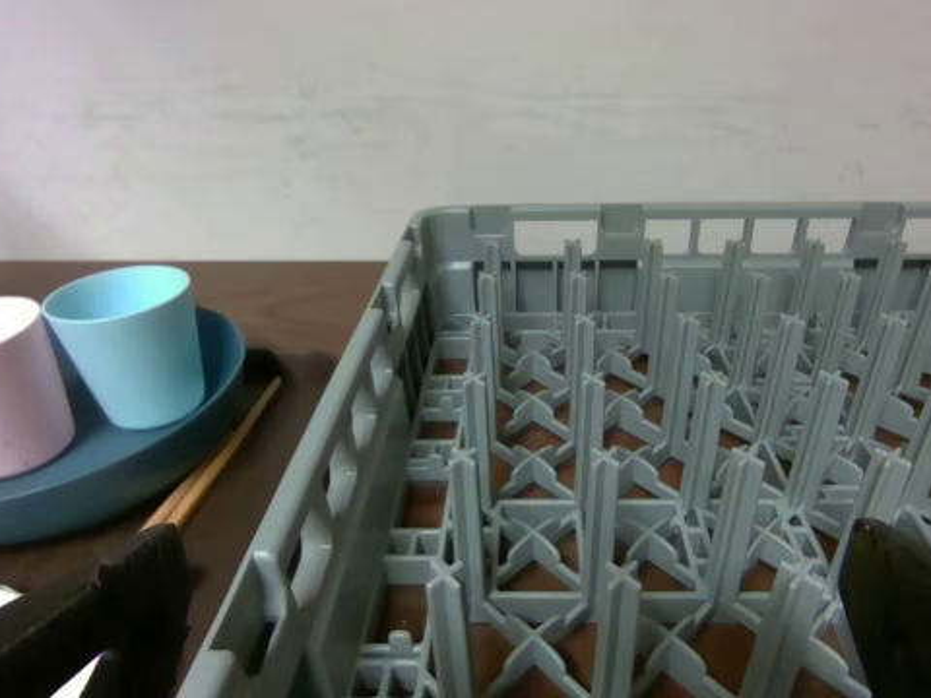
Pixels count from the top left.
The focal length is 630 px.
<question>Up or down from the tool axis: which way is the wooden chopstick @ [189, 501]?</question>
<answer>Down.</answer>
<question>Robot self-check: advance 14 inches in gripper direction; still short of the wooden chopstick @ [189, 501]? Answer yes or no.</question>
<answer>No.</answer>
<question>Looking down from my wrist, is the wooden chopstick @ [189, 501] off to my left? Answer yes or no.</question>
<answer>Yes.</answer>
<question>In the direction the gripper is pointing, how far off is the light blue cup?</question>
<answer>About 9.8 inches.</answer>
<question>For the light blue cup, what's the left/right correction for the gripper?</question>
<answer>Left: 8.5 inches.</answer>
